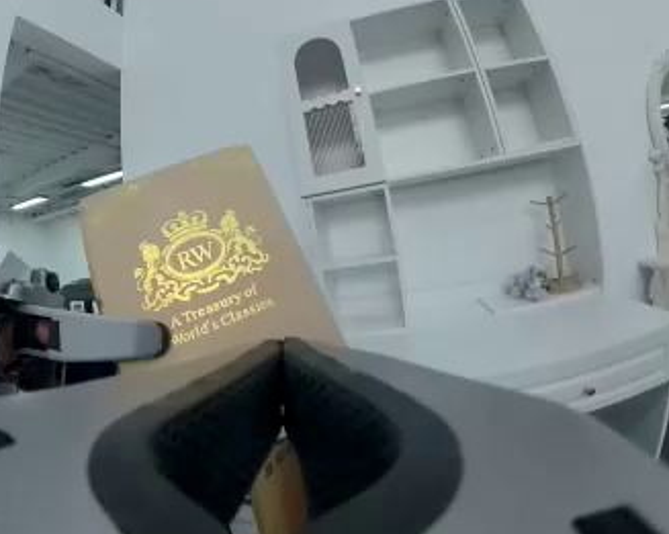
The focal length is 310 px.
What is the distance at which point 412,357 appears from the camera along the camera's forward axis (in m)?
0.864

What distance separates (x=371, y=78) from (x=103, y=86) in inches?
71.99

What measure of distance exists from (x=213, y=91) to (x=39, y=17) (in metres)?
1.054

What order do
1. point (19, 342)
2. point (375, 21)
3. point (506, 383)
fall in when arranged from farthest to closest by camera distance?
point (375, 21), point (506, 383), point (19, 342)

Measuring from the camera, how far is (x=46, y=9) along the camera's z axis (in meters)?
0.794

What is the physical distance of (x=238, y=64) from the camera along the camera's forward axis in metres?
1.208

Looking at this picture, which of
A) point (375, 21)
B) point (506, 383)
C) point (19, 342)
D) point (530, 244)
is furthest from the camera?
point (530, 244)

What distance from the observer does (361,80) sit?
0.937m

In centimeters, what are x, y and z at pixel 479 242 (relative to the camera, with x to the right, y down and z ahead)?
(57.4, -8.0, 119.7)

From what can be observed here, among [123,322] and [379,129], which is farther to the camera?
[379,129]

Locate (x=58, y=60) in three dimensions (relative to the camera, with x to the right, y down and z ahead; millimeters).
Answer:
(-1595, -1127, 1087)

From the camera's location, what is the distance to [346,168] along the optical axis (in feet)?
3.260

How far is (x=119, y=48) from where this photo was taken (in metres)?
1.336

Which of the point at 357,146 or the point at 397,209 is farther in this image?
the point at 397,209

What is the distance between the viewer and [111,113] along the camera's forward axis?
2019mm

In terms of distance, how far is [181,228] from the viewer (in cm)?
21.6

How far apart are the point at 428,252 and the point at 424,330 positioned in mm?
335

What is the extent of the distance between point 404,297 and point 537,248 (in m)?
0.609

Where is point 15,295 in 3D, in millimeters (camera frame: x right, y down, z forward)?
(-208, 32, 146)

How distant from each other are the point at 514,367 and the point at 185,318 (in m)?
0.732

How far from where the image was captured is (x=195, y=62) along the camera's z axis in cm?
125.1

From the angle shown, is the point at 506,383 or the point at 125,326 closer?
the point at 125,326

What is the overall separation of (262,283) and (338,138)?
885mm
